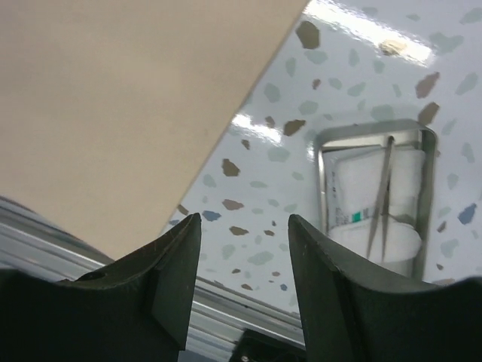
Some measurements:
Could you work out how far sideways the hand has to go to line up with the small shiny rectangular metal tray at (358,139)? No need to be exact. I'd say 9 centimeters to the right.
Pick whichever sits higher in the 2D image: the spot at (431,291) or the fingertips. In the 2D image, the fingertips appear higher than the spot at (431,291).
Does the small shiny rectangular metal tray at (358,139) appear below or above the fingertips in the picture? The small shiny rectangular metal tray at (358,139) appears above the fingertips in the picture.
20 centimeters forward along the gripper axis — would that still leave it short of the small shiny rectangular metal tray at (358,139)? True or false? false
